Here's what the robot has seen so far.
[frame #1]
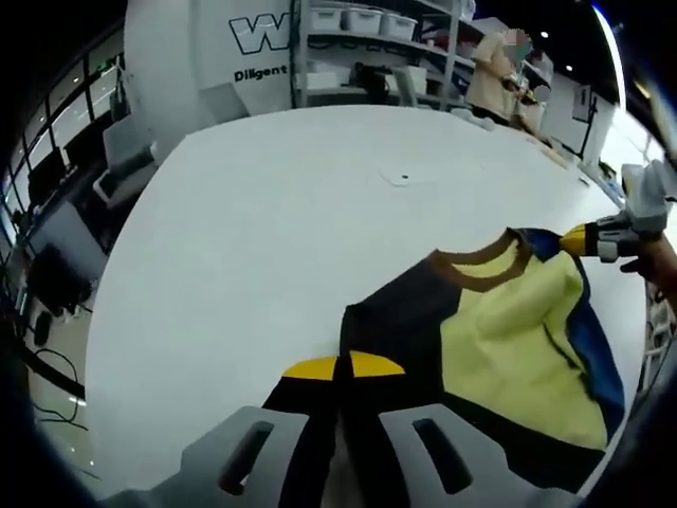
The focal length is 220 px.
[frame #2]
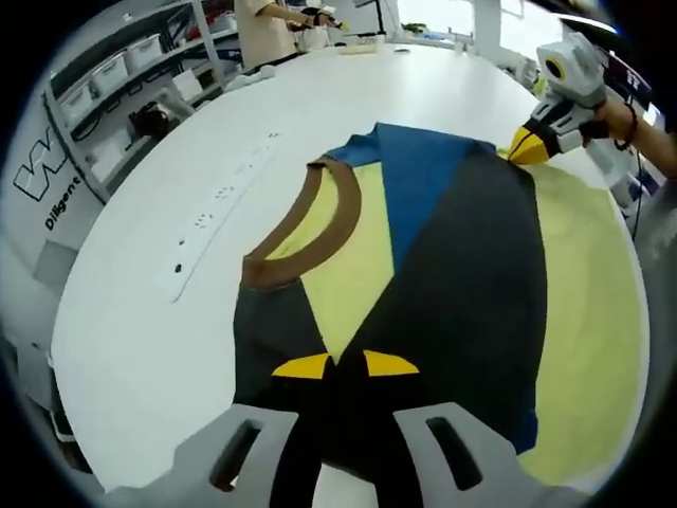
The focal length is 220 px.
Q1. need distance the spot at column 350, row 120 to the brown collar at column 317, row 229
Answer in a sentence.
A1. The distance of the spot at column 350, row 120 from the brown collar at column 317, row 229 is about 206 mm.

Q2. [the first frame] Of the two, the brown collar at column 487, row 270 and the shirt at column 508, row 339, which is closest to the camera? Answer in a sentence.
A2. When the brown collar at column 487, row 270 and the shirt at column 508, row 339 are compared by distance to the camera, the closer is the shirt.

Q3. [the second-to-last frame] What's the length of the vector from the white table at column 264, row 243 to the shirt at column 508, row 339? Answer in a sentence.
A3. The actual distance between the white table at column 264, row 243 and the shirt at column 508, row 339 is close to 245 mm.

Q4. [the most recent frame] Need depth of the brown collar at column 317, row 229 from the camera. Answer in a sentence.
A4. The brown collar at column 317, row 229 has a depth from the camera of 176 mm.

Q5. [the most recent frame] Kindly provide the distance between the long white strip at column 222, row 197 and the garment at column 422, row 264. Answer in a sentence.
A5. Measured point to point, the long white strip at column 222, row 197 and the garment at column 422, row 264 are 222 mm apart.

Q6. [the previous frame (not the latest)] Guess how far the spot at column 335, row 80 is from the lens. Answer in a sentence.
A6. From the lens, the spot at column 335, row 80 is about 1476 mm away.

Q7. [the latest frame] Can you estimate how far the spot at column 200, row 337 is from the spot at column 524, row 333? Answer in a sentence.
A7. The vector from the spot at column 524, row 333 to the spot at column 200, row 337 has a length of 236 mm.

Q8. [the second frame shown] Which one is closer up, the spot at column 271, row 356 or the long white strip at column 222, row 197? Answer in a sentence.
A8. Looking at the spot at column 271, row 356 and the long white strip at column 222, row 197, what sits nearer the lens is the spot at column 271, row 356.

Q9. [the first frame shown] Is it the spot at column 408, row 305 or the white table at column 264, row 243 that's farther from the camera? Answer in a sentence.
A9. Out of the spot at column 408, row 305 and the white table at column 264, row 243, the one further from the camera is the white table at column 264, row 243.

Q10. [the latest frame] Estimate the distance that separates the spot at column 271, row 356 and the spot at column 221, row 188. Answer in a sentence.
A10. The spot at column 221, row 188 lies at a distance from the spot at column 271, row 356 of about 209 mm.

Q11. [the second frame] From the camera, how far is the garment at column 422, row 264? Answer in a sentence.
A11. The camera depth at the garment at column 422, row 264 is 146 mm.

